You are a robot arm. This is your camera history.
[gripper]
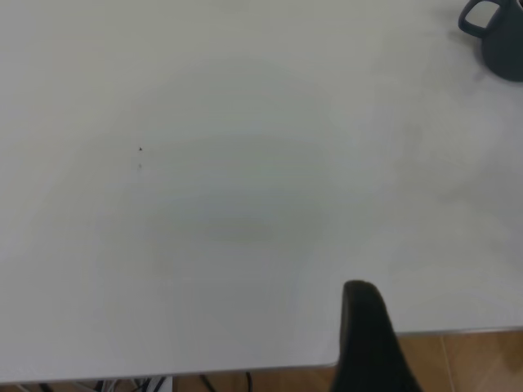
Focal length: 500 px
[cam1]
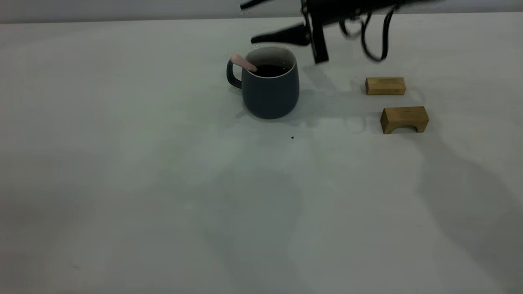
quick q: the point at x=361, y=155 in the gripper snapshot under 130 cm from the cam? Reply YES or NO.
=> YES.
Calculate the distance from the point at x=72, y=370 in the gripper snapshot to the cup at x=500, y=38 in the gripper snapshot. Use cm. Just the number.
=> 53.7
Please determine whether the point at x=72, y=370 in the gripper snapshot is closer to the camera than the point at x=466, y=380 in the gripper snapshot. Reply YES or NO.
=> YES.
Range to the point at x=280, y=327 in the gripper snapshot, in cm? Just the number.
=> 46.2
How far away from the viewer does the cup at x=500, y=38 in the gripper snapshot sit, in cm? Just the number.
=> 53.7
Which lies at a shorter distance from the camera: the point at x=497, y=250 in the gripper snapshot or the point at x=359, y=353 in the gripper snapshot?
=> point at x=359, y=353 in the gripper snapshot
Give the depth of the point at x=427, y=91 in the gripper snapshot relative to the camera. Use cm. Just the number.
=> 58.6
